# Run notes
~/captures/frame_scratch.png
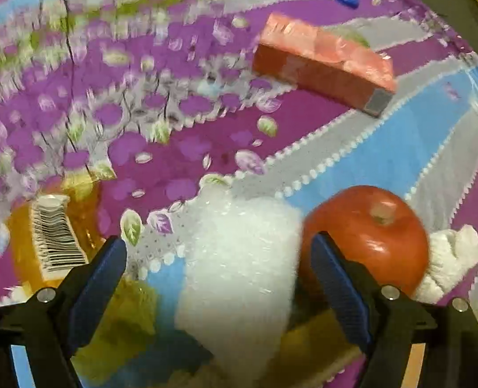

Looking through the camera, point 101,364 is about 10.7 centimetres away.
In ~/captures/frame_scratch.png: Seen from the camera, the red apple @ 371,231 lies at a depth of 10.5 centimetres.
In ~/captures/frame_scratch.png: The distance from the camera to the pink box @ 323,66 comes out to 19.3 centimetres.
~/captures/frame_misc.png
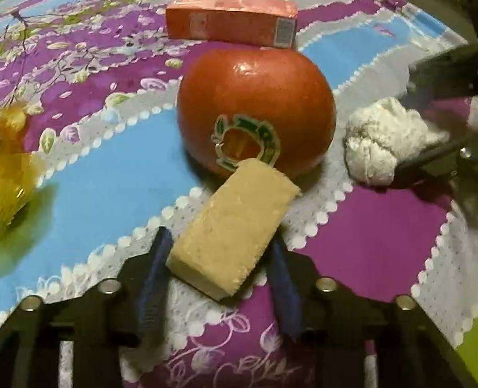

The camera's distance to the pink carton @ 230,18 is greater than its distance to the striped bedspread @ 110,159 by 8.4 centimetres.
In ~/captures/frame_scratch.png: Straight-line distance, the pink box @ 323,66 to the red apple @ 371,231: 14.7 centimetres.
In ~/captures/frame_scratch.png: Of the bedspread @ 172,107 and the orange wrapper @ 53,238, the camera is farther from the bedspread.
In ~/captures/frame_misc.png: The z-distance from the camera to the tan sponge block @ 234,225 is 9.3 centimetres.
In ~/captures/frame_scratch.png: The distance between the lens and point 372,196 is 11.8 centimetres.
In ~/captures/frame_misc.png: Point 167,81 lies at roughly 18.4 centimetres from the camera.
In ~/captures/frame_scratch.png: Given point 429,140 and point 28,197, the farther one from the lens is point 429,140.
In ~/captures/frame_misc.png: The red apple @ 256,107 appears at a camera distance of 10.9 centimetres.
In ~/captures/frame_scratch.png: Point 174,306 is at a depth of 13.1 centimetres.
